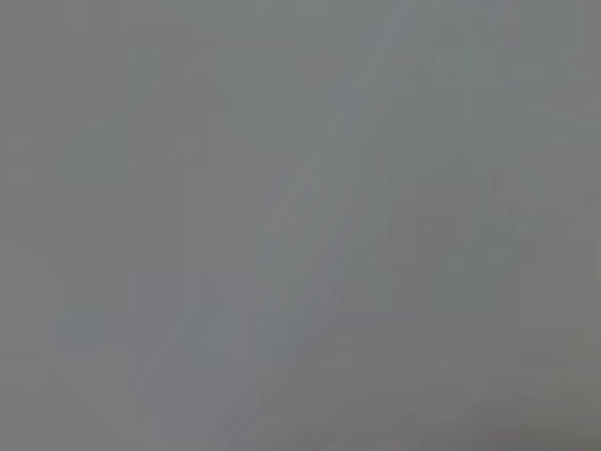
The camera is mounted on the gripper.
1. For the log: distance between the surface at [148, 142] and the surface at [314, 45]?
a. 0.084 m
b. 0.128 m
a
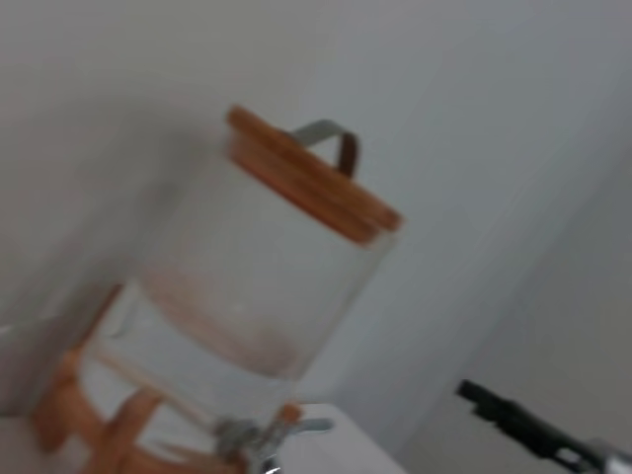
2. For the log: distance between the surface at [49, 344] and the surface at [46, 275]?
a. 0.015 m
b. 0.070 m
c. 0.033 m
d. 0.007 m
b
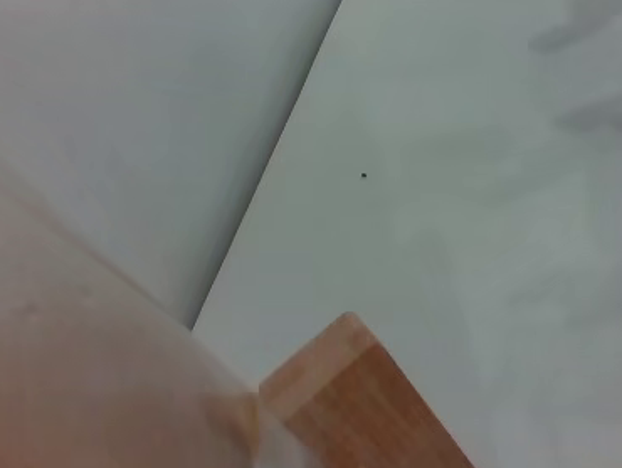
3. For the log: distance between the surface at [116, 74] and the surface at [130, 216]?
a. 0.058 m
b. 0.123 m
a
